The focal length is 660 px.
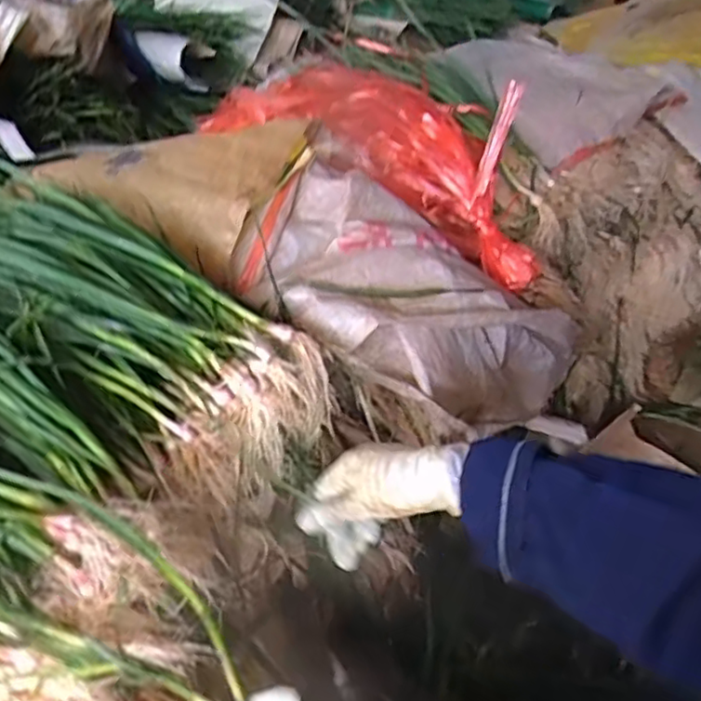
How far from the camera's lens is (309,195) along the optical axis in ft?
2.461

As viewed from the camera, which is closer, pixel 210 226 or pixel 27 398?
pixel 27 398

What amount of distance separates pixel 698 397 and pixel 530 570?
123.3cm

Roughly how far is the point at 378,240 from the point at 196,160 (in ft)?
0.806

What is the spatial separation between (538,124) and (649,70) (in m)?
0.291

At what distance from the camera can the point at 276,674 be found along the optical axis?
0.593 meters

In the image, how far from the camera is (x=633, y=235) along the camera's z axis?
1.155 metres

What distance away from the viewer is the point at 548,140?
100.2cm

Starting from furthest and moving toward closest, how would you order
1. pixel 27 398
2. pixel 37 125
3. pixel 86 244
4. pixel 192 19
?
1. pixel 192 19
2. pixel 37 125
3. pixel 86 244
4. pixel 27 398

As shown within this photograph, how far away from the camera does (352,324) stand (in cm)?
65.1

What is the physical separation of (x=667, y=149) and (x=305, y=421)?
932mm

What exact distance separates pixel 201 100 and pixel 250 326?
33.38 inches

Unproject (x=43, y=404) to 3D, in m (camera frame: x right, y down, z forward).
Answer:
(-0.257, 0.046, 0.549)

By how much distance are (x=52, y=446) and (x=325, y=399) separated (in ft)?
0.776

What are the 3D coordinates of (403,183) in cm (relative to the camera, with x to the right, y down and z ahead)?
(7.0, -21.8, 85.8)

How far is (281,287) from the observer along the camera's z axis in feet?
2.303

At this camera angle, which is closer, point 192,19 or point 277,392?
point 277,392

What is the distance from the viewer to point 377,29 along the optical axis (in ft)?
4.530

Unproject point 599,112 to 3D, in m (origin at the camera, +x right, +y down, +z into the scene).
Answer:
(0.377, -0.360, 0.995)

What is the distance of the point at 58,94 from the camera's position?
110.8 centimetres

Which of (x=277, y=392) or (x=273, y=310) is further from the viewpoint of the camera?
(x=273, y=310)

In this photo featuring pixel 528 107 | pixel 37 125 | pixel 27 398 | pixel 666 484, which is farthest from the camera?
pixel 37 125

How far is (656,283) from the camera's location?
51.77 inches
